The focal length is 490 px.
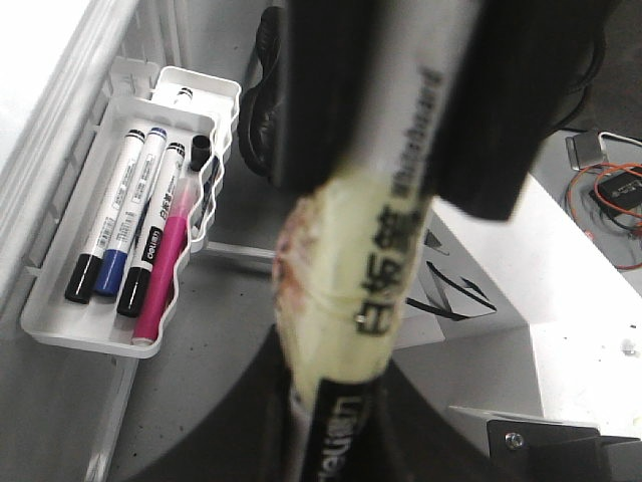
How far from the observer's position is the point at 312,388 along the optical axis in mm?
78

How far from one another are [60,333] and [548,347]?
0.37m

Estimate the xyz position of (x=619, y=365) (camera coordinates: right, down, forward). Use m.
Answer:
(0.250, 0.121, 0.419)

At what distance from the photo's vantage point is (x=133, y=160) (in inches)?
15.04

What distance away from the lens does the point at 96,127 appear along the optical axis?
381mm

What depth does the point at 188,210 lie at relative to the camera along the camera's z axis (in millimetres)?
371

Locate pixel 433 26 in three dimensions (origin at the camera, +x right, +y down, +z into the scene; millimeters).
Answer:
(12, -21, 53)

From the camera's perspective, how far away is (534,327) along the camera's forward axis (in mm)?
420

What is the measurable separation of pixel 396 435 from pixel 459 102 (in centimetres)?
4.7

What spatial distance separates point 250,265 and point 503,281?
0.76m

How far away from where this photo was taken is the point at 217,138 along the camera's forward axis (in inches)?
19.16

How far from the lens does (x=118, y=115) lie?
40.1cm

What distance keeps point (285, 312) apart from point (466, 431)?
281 mm

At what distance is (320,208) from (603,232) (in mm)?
1519

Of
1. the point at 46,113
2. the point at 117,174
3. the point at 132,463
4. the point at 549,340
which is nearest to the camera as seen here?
the point at 46,113

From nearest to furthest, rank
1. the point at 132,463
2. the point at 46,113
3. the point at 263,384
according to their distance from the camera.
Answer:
the point at 263,384, the point at 46,113, the point at 132,463

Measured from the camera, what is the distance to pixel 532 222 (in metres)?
0.42

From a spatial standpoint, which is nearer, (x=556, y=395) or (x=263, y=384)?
(x=263, y=384)

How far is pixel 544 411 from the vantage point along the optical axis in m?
0.39

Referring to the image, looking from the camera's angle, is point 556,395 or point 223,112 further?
point 223,112

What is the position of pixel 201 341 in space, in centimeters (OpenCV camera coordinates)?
(-24.4, 24.5, 100.6)

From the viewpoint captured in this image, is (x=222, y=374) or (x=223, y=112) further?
(x=222, y=374)

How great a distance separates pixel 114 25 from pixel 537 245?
355 mm
